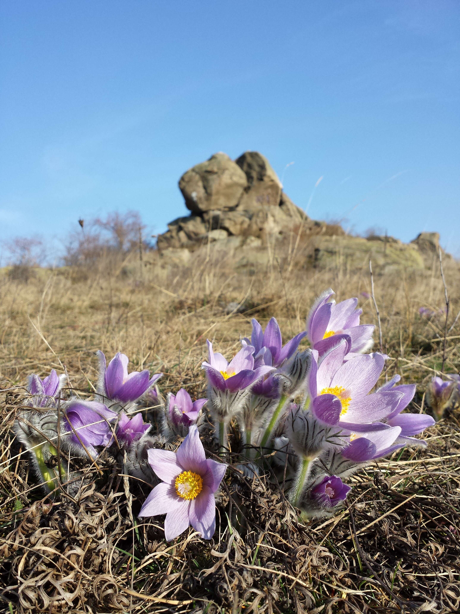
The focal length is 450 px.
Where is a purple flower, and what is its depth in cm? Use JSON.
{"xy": [185, 487], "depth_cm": 23.8}
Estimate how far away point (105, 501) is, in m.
0.251
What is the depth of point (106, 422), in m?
0.273
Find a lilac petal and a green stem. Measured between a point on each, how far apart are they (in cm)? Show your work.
Lilac petal: at (372, 407), depth ≈ 24.0 cm
Green stem: at (273, 420), depth ≈ 28.1 cm
Difference across the image ≈ 5.2 cm
Depth difference = 28.1 − 24.0 = 4.1 cm
Total distance = √(difference across the image² + depth difference²) = √(5.2² + 4.1²) = 6.6 cm
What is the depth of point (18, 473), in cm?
28.6
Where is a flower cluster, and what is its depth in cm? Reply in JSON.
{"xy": [250, 393], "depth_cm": 27.8}
